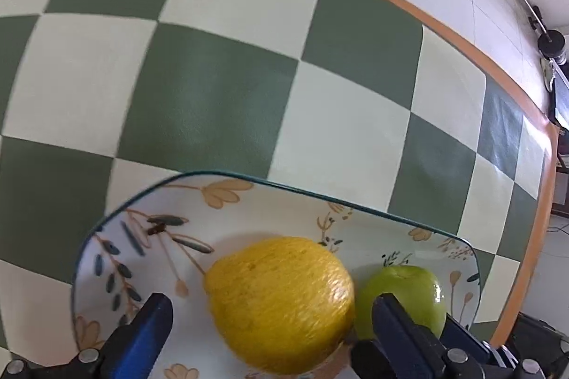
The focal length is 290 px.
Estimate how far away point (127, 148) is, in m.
0.12
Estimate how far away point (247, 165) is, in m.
0.14
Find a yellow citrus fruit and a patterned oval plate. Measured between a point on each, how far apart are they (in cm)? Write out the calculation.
Yellow citrus fruit: pixel (282, 296), depth ≈ 10.5 cm
Patterned oval plate: pixel (206, 216), depth ≈ 12.8 cm
Offset in the image plane ≈ 4.5 cm
Depth offset = 12.8 − 10.5 = 2.3 cm
Distance = √(offset in the image plane² + depth offset²) = √(4.5² + 2.3²) = 5.1 cm
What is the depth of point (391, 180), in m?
0.16
